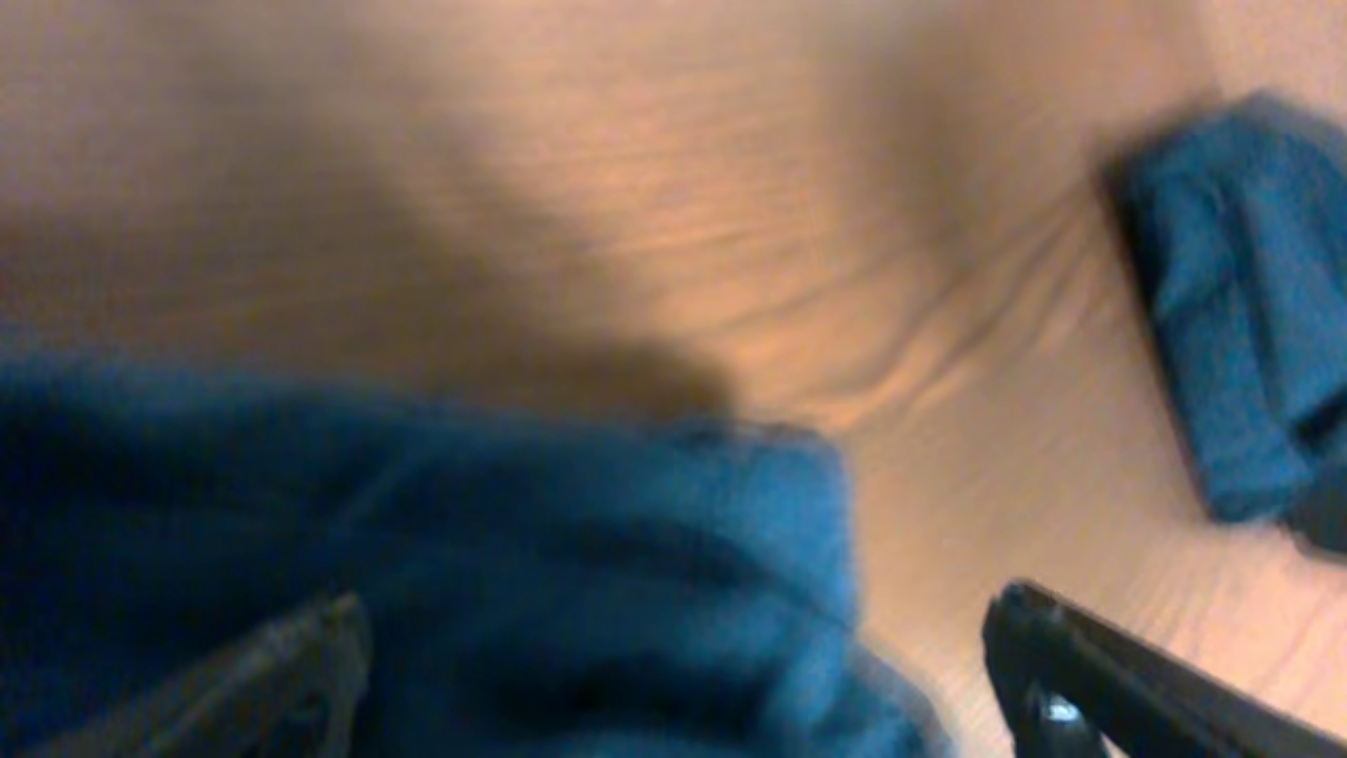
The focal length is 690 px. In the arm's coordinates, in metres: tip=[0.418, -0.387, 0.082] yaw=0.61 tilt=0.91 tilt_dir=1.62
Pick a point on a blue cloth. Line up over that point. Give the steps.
Blue cloth: at (596, 569)
Where the gripper would land: (527, 605)
Offset right in the image ≈ 0.012 m
Offset up in the image ≈ 0.007 m
Image right, in the arm's axes = (cos(yaw), sin(yaw)) = (cos(0.61), sin(0.61)) = (0.820, 0.573)
Image up, in the arm's axes = (-sin(yaw), cos(yaw)) = (-0.573, 0.820)
Move = offset right × image right + offset up × image up = 0.012 × (0.820, 0.573) + 0.007 × (-0.573, 0.820) = (0.006, 0.013) m
Target = tip + move = (0.418, -0.387) + (0.006, 0.013) = (0.424, -0.374) m
Distance to move = √(0.006² + 0.013²) = 0.014 m
Lined up to begin with (within 0.02 m)? 0.014 < 0.02, so yes
